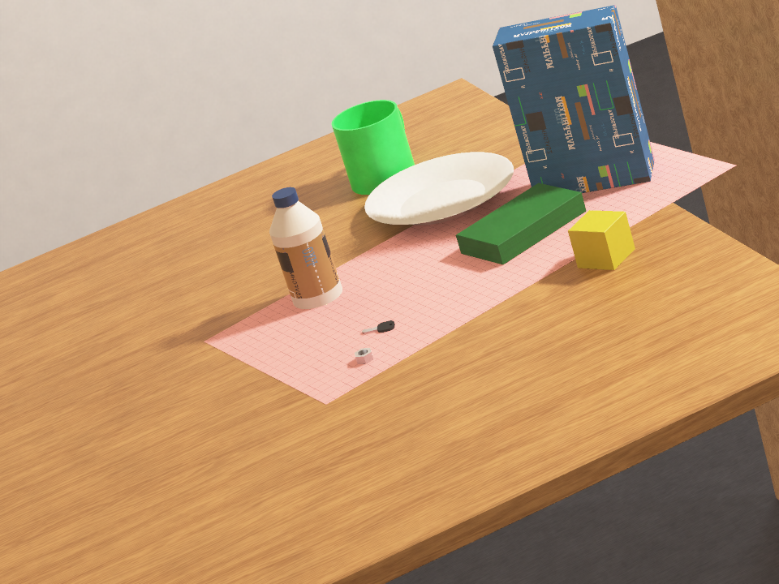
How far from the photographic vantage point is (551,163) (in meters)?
2.824

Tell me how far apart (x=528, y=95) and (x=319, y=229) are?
0.312 metres

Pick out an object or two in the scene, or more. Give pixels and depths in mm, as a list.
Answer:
- plate (439, 189): 2963 mm
- mug (372, 143): 2987 mm

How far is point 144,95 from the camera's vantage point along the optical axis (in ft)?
18.078

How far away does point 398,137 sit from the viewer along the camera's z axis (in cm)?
300.4

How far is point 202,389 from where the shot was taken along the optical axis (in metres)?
2.647

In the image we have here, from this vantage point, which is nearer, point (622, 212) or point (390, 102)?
point (622, 212)

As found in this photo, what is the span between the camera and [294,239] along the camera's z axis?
271.7 centimetres

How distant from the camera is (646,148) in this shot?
281.7cm

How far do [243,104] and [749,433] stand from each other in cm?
201.6

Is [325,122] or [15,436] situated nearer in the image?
[15,436]

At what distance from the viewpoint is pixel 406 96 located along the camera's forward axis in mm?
5709

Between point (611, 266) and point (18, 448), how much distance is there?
0.729 metres

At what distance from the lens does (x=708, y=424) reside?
7.562 feet

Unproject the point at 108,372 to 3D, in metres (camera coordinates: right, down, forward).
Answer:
(-0.346, 0.099, 2.760)

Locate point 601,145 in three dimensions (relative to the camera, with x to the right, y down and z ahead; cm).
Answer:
(26.5, -18.3, 279.9)

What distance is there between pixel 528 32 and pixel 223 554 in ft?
2.705

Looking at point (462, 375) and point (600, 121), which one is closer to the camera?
point (462, 375)
